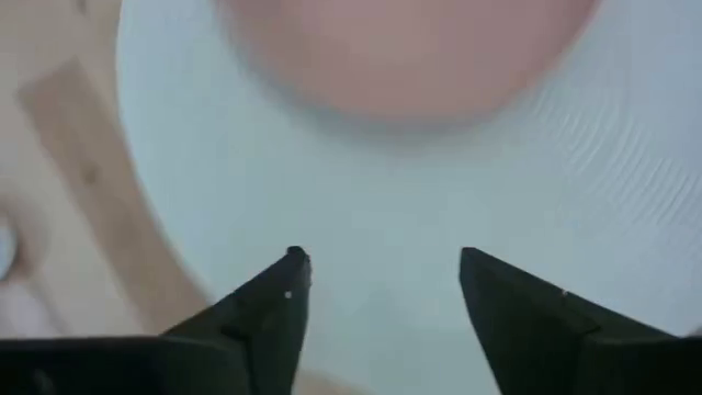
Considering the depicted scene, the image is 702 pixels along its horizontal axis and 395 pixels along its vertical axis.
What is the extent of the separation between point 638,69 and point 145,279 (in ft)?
0.945

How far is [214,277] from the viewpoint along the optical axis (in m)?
0.185

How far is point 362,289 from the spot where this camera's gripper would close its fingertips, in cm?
8.3

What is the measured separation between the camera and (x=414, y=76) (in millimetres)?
181

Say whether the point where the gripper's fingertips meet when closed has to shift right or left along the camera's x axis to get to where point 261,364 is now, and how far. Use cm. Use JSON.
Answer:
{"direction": "left", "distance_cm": 2.6}

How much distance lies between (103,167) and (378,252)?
15.3cm

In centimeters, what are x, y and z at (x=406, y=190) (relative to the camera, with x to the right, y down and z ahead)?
(3.1, -0.6, 18.9)

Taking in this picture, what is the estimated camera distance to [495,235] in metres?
0.189

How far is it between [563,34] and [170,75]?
0.647ft

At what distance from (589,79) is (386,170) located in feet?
0.396

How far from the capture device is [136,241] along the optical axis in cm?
18.7

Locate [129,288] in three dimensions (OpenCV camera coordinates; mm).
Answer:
(-116, 46, 187)

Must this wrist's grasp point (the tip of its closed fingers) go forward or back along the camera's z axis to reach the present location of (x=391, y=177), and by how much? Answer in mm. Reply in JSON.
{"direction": "forward", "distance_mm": 79}

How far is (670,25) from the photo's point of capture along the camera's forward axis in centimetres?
18.9

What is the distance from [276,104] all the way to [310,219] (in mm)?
63

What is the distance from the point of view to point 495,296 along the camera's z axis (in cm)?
8.4

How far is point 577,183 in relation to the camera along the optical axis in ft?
0.621

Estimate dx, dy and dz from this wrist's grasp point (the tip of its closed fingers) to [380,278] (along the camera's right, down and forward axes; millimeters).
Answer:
(6, 22, 78)

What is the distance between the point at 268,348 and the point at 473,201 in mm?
149

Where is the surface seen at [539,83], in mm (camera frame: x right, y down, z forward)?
(102, -63, 189)

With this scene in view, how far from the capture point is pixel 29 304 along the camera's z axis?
0.187m

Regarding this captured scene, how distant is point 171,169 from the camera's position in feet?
0.606
